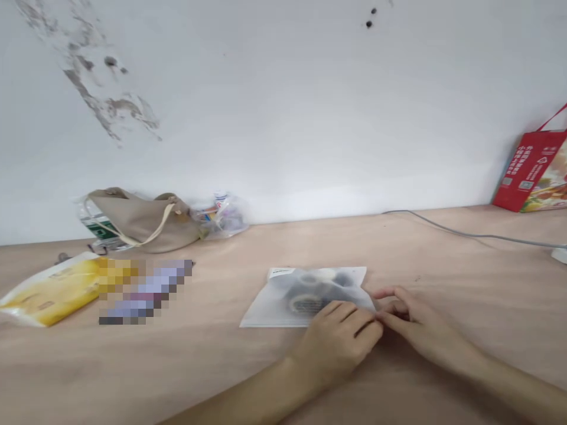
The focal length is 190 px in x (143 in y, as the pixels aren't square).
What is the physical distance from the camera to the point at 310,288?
29.2 centimetres

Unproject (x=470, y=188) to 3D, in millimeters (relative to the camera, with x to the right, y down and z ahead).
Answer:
(611, -107, 500)

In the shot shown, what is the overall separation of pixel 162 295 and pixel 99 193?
43.3 cm

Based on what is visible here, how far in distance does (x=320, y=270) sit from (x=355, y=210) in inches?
14.08

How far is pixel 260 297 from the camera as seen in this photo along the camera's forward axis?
315mm

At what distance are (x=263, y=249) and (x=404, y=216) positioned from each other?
1.432ft

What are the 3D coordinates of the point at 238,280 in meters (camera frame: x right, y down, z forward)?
(-0.087, 0.184, 0.407)

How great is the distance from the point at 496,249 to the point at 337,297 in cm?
37.8

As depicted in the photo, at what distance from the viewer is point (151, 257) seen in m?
0.560

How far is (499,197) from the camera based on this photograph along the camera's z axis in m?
0.455

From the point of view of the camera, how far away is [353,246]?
0.427 meters

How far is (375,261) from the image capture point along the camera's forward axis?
358mm

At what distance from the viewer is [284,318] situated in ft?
0.893

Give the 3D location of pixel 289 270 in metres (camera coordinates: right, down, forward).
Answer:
(0.014, 0.147, 0.359)

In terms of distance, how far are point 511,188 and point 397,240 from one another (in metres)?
0.413

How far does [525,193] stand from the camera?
1.257ft

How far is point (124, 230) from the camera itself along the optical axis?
0.553m
